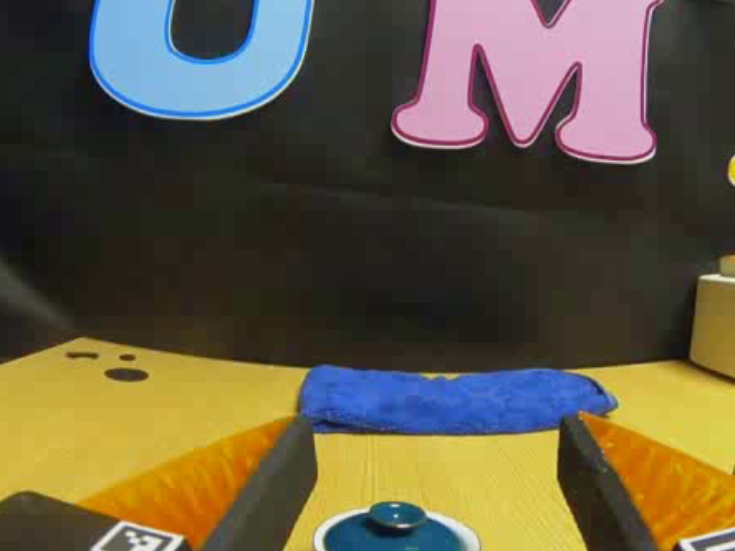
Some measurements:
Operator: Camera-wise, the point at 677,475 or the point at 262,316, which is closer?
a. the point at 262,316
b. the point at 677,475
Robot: b. the point at 677,475
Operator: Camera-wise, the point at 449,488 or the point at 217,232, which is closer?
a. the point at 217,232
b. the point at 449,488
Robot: b. the point at 449,488
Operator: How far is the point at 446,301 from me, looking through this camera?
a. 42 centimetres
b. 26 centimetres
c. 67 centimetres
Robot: c. 67 centimetres
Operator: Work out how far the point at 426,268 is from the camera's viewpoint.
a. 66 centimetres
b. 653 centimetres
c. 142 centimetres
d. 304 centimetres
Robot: a. 66 centimetres
